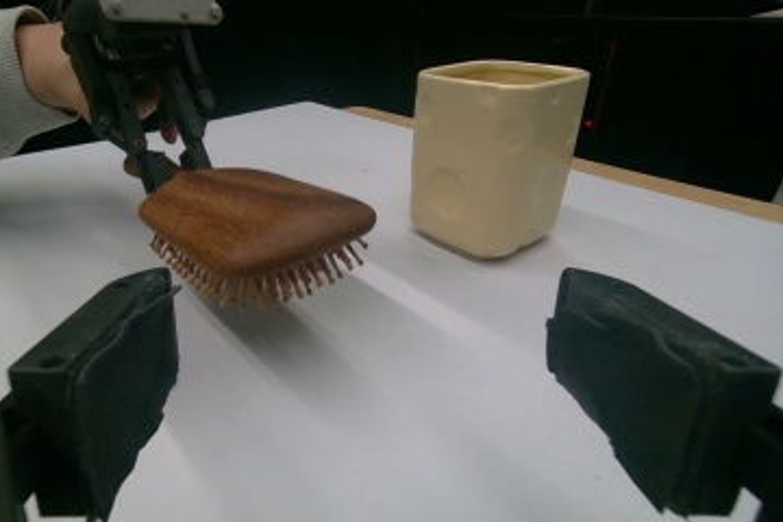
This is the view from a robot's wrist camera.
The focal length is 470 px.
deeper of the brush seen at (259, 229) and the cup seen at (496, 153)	cup
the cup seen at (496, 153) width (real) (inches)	4
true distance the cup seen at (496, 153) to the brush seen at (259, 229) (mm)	147
